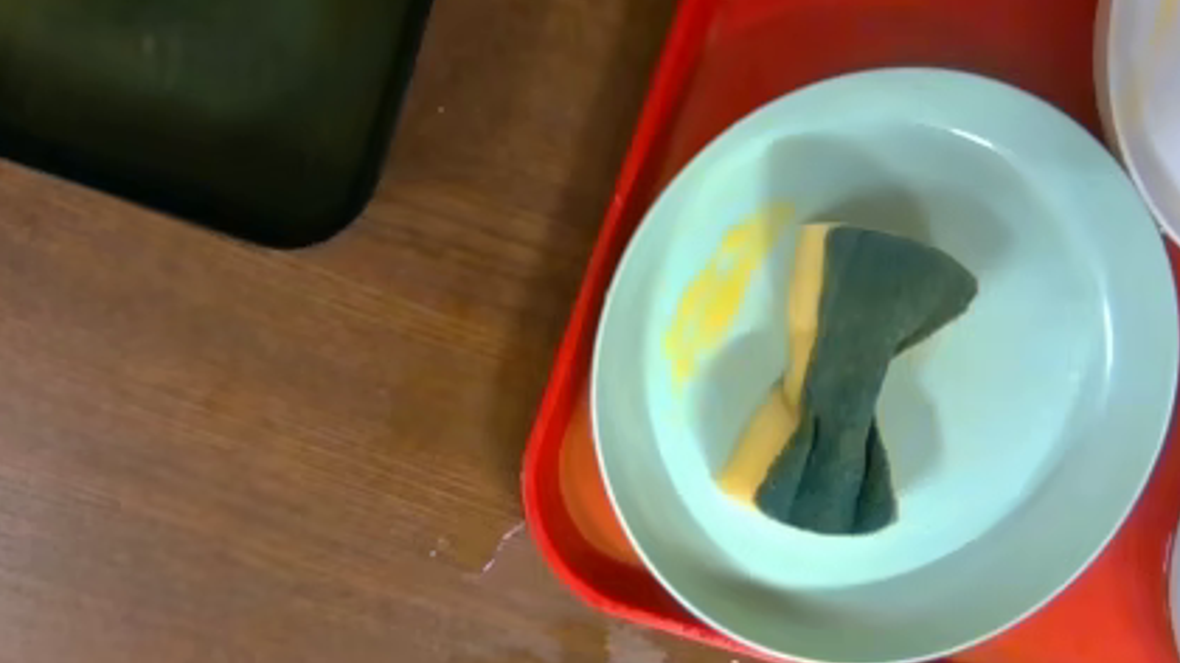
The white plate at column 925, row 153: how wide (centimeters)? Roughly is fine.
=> 19
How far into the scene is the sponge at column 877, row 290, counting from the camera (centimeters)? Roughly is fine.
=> 26
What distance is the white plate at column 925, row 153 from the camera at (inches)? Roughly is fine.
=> 11
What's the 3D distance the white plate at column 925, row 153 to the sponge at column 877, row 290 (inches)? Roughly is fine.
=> 2
